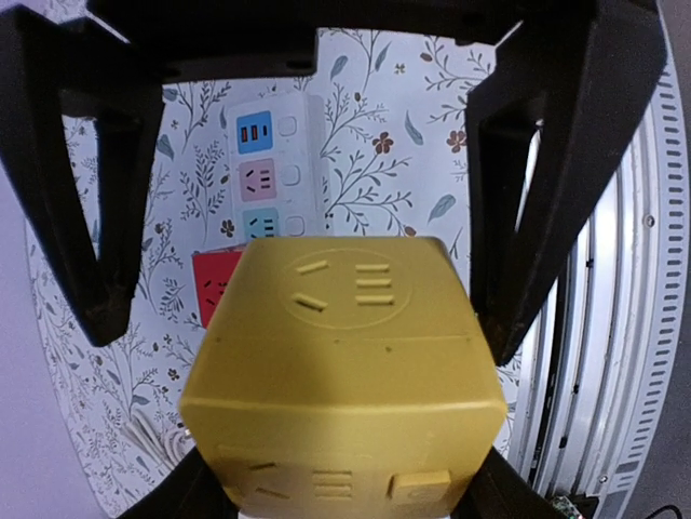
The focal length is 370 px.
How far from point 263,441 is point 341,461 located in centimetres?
1.5

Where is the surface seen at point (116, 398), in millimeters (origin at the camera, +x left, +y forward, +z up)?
(328, 436, -208)

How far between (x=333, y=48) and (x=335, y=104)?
0.056 metres

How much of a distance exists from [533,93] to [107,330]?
0.361 feet

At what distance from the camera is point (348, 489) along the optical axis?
6.8 cm

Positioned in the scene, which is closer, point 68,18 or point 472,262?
point 472,262

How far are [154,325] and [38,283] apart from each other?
0.929 feet

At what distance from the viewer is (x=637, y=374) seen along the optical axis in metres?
0.264

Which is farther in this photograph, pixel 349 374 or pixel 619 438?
pixel 619 438

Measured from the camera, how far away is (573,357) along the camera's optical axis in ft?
0.926

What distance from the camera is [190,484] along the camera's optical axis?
0.062 m

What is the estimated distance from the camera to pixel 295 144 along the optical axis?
0.290m

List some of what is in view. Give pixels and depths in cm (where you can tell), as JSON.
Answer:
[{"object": "red cube", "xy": [217, 285]}, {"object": "yellow cube plug", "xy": [346, 369], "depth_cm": 6.2}, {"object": "white strip", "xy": [303, 195], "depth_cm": 29.4}]

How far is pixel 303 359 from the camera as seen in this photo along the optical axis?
0.209ft

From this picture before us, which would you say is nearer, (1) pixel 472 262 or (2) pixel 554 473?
(1) pixel 472 262

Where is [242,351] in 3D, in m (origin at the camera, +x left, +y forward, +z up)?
(0.019, 0.065, -0.018)

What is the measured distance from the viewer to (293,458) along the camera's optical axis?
2.45 inches

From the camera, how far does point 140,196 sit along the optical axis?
9.4 cm
